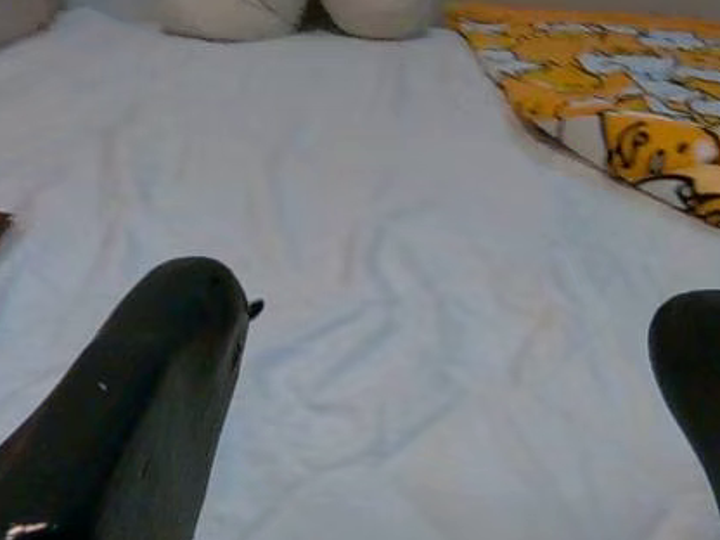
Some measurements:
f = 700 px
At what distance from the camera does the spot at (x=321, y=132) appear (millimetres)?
810mm
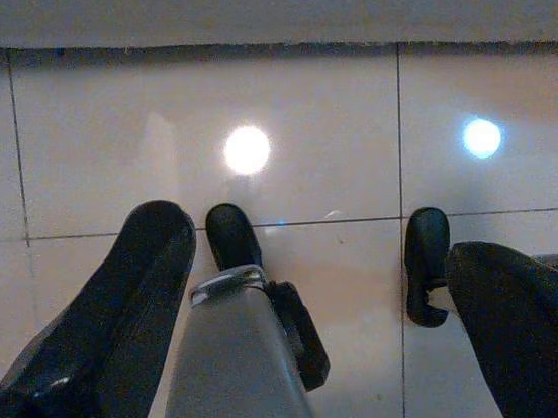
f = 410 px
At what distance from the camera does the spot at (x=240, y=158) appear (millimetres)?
623mm
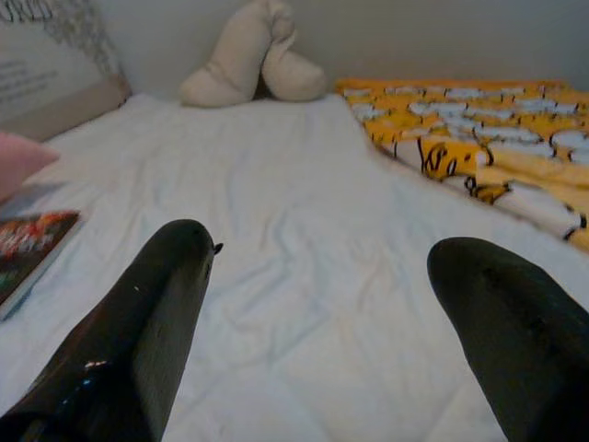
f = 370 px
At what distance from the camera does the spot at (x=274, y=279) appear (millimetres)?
418mm
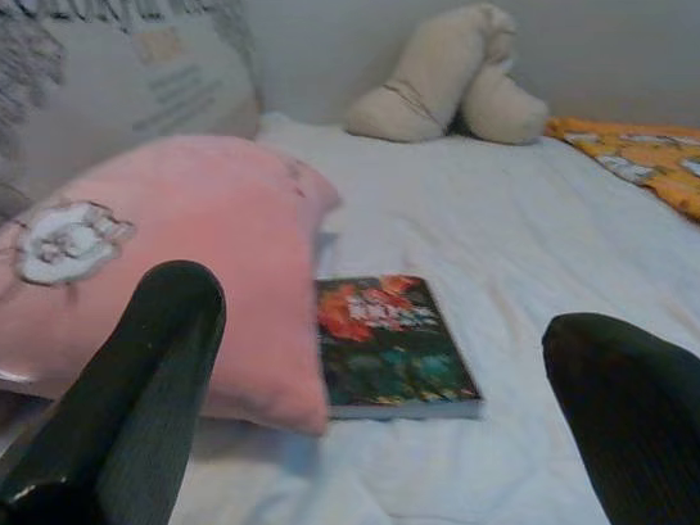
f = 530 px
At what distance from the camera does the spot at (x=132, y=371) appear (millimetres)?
67mm
